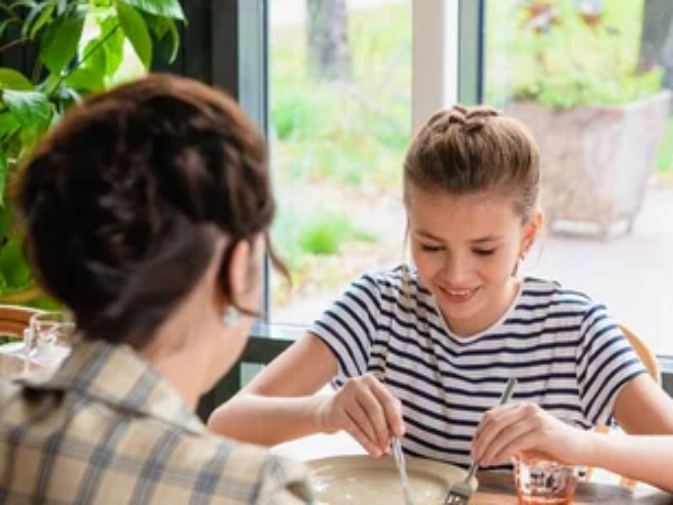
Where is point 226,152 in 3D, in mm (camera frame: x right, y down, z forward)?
(-78, -71, 1188)

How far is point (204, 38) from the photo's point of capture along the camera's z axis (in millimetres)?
3377

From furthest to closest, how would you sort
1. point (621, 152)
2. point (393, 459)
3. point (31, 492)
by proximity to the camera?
point (621, 152) → point (393, 459) → point (31, 492)

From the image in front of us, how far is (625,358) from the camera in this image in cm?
224

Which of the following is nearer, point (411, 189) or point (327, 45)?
point (411, 189)

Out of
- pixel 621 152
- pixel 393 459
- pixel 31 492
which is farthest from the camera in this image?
pixel 621 152

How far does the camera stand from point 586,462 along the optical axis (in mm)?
1921

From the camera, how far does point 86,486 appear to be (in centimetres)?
112

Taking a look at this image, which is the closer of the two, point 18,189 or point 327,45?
point 18,189

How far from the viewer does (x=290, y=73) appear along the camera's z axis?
3.38 m

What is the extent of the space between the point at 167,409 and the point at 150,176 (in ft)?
0.53

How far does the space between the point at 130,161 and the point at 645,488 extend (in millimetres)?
1065

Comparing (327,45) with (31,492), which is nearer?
(31,492)

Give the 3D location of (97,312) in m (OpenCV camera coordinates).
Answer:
(-0.17, 0.04, 1.18)

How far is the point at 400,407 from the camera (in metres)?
2.12

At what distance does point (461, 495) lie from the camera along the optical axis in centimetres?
185

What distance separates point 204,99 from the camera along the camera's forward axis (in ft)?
3.97

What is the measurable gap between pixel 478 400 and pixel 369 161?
1114 mm

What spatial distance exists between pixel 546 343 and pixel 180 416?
1209 millimetres

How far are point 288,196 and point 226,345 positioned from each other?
7.13 ft

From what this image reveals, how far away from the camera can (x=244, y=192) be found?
1.19m

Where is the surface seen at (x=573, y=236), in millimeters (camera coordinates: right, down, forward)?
(459, -32, 3189)

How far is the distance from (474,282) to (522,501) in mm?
372
